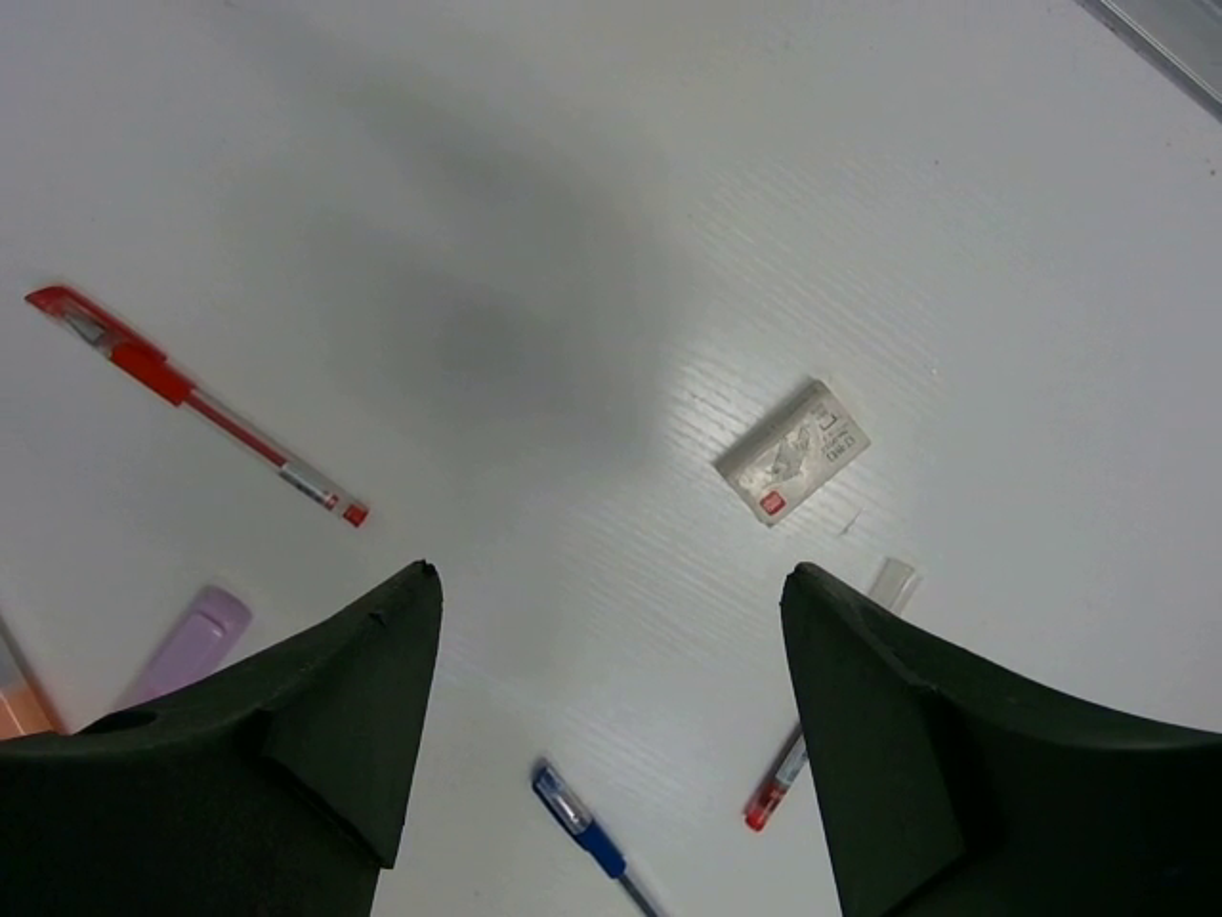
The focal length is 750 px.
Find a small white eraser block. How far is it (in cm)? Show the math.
Pixel: (808, 438)
Edges: (742, 495), (844, 409)
Size in the image = sqrt((844 - 742)**2 + (495 - 409)**2) = 133 px
Physical size ~ 5.3 cm
Distance = focal length * physical size / size in the image = 750 * 5.3 / 133 = 29.9 cm
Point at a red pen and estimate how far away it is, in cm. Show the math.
Pixel: (62, 304)
Edges: (43, 289), (363, 521)
Size in the image = sqrt((363 - 43)**2 + (521 - 289)**2) = 395 px
Physical size ~ 14.8 cm
Distance = focal length * physical size / size in the image = 750 * 14.8 / 395 = 28.1 cm
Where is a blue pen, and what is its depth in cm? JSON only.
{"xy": [548, 788], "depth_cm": 34.0}
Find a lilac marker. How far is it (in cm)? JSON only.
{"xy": [214, 621], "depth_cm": 30.7}
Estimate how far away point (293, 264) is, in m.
0.29
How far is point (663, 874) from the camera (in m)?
0.36
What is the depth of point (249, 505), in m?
0.31
